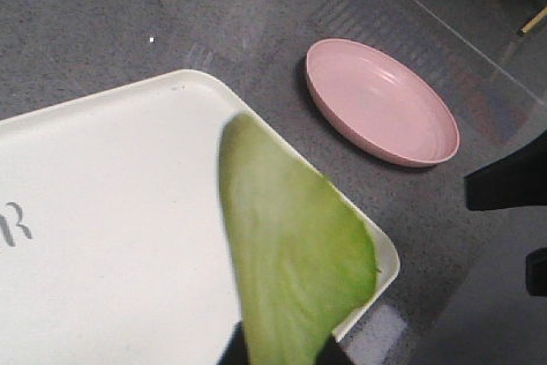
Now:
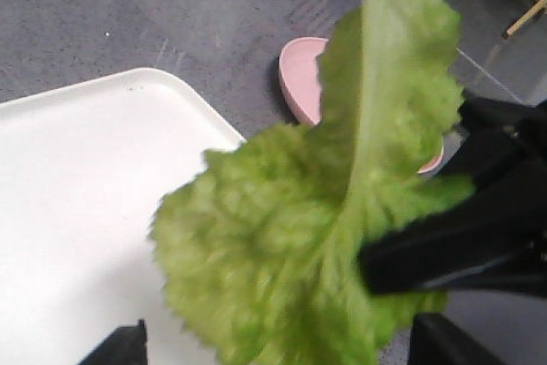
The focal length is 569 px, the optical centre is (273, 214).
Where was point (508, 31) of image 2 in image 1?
[523, 29]
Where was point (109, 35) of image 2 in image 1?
[152, 40]
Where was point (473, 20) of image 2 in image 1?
[489, 19]
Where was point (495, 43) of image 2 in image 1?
[511, 40]
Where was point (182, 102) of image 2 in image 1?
[220, 100]
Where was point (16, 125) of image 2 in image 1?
[79, 121]
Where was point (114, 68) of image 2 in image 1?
[159, 70]
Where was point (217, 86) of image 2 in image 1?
[249, 85]
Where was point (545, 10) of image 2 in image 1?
out of view
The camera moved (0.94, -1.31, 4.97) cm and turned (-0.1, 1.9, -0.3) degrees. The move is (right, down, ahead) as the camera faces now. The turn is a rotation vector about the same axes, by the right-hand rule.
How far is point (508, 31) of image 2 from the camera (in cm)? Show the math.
Same point in image 1: (523, 29)
Lens distortion: small
Corrected for the turn = (523, 29) rotated by (0.1, -1.9, 0.3) degrees = (502, 32)
Disparity in x = 502 − 508 = -6 px, too small to triangulate
Depth ≈ 103.3 cm
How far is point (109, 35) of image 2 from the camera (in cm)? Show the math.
Same point in image 1: (152, 40)
Lens distortion: small
Corrected for the turn = (152, 40) rotated by (0.1, -1.9, 0.3) degrees = (133, 37)
Disparity in x = 133 − 109 = 24 px
Pixels from centre = 133 − 273 = -140 px
Depth = (focal length × move right − pixels from centre × move ahead) ÷ disparity = (569 × 0.94 − (-140) × 4.97) ÷ 24 = (534.86 − (-695.8)) ÷ 24 = 1230.66 ÷ 24 = 51.3 cm
